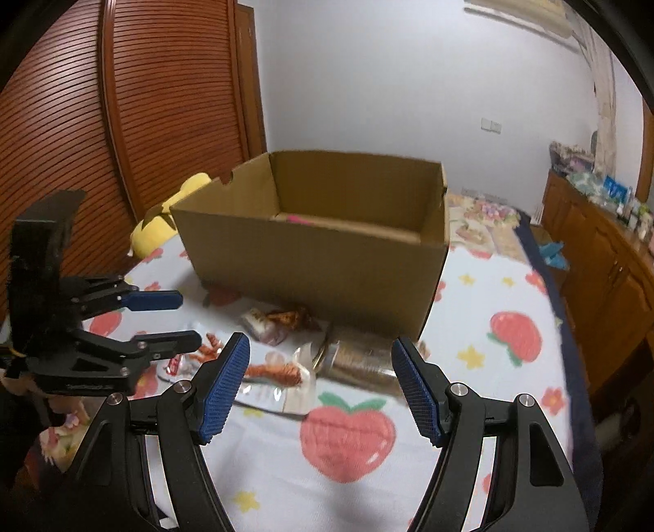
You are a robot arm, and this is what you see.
* **larger camera distance the spot at x=264, y=229 or the spot at x=154, y=399:** the spot at x=264, y=229
* **depth to the cardboard box at x=319, y=262:** 8.5 in
* **camera depth of the spot at x=507, y=316:** 9.7 in
* **farther from viewpoint the spot at x=378, y=157 vs the spot at x=216, y=227:** the spot at x=378, y=157
* **estimated depth of the spot at x=332, y=285:** 9.0 in
* **the spot at x=303, y=373 depth:** 8.2 in
